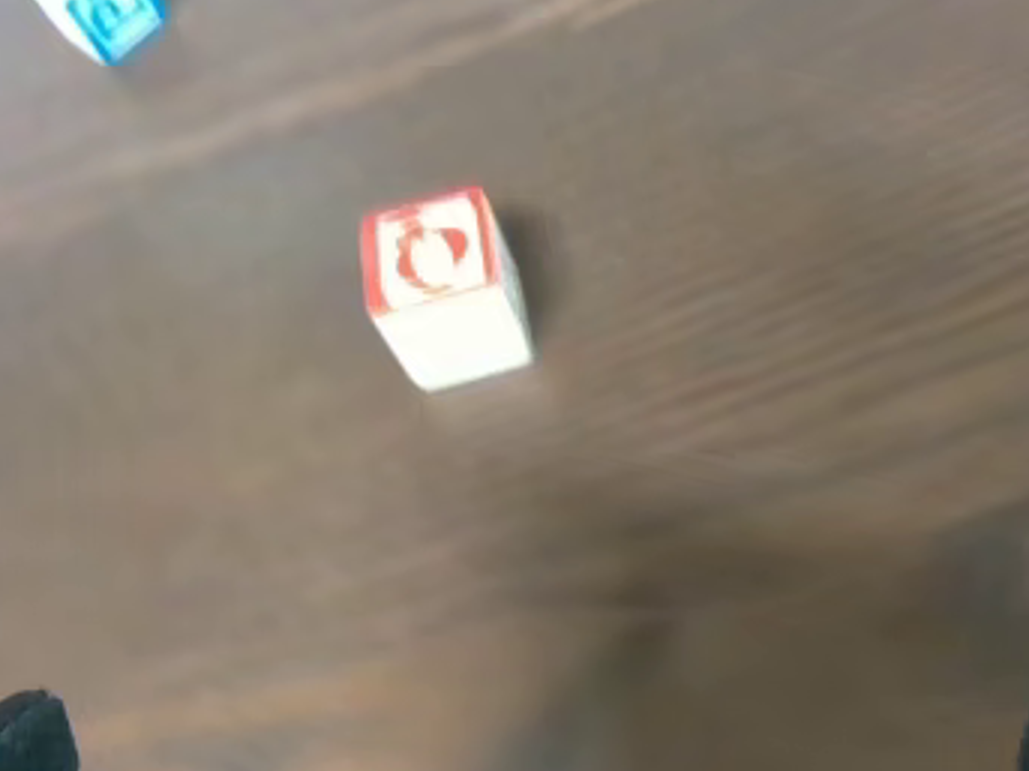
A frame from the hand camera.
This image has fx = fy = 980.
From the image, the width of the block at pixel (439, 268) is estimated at 3.3 centimeters.
